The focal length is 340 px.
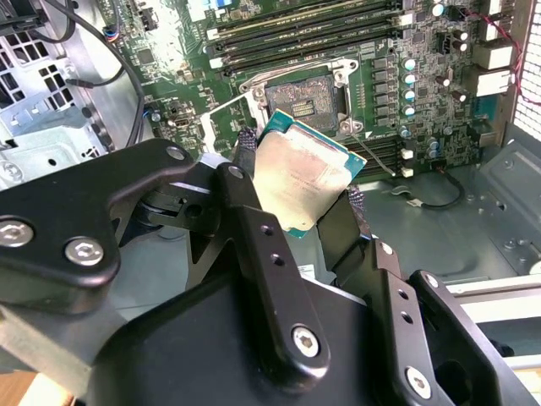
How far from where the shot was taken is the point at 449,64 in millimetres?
276

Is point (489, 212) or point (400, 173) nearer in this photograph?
point (489, 212)

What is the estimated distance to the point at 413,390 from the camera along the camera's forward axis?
65mm

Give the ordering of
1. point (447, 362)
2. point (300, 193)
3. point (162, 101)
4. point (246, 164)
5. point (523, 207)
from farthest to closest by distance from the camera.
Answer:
point (162, 101) > point (523, 207) > point (300, 193) > point (246, 164) > point (447, 362)

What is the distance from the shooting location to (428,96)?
29.2 centimetres

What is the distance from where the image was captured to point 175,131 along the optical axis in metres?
0.32

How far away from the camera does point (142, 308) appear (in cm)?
26.5

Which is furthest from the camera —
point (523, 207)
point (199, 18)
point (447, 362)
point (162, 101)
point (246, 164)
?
point (162, 101)

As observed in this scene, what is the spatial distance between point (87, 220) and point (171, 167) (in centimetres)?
3.3

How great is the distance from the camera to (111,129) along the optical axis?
33.3cm

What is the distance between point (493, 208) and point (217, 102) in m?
0.24

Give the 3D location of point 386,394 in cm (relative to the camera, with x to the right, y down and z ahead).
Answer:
(2.3, 3.8, 6.5)

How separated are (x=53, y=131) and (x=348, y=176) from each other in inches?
8.27

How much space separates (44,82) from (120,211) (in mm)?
265

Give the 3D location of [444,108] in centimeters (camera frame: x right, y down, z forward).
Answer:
(15.6, -8.3, 29.7)

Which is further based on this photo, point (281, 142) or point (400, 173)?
point (400, 173)

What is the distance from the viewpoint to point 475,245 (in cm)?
25.0

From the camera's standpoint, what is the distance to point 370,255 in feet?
0.38

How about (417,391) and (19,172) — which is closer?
(417,391)

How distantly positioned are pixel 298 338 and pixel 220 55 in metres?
0.25

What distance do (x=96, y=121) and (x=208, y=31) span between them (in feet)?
0.51

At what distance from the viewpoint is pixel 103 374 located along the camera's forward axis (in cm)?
5.2

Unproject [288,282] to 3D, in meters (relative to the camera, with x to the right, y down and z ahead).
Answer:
(0.004, 0.018, 0.074)
